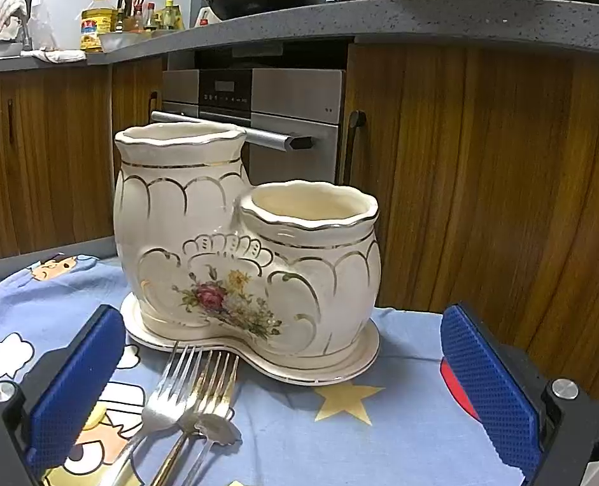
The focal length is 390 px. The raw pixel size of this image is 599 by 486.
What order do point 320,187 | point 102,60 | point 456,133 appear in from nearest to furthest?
1. point 320,187
2. point 456,133
3. point 102,60

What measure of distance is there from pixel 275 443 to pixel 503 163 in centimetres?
33.1

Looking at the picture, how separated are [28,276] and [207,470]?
268 millimetres

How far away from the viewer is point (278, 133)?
0.599 m

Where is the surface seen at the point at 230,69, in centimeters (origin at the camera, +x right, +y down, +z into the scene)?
(-12.3, -31.2, 65.3)

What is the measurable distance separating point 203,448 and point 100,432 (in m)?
0.063

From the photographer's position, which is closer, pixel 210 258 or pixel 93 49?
pixel 210 258

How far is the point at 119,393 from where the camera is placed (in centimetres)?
22.3

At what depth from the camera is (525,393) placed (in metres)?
0.072

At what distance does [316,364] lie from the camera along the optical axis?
23.5 cm

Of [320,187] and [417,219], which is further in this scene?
[417,219]

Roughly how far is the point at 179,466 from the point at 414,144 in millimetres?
397

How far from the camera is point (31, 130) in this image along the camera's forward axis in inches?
41.39

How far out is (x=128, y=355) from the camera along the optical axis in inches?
10.17

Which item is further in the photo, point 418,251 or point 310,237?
point 418,251

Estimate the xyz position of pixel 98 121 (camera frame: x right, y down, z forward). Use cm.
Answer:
(-71.5, -42.1, 121.5)

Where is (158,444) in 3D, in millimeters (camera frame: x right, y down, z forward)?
(-77, 116, 191)

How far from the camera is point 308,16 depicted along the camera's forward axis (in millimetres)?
458

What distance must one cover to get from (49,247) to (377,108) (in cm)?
130.7

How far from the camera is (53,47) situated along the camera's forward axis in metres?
1.332

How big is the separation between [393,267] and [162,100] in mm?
718

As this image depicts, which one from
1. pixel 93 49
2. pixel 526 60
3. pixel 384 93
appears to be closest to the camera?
pixel 526 60

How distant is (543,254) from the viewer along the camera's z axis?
0.344 meters
